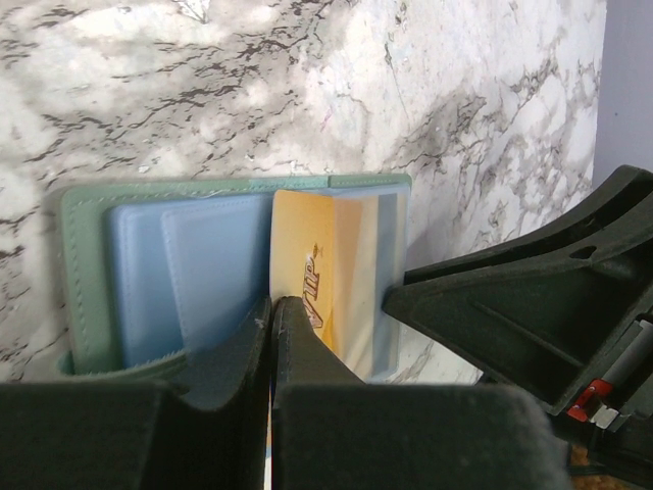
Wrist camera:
| the spot at (293, 374) z-depth | 3.2 in |
| the spot at (494, 108) z-depth | 11.5 in |
| the spot at (636, 364) z-depth | 7.0 in |
| the spot at (411, 100) z-depth | 8.6 in |
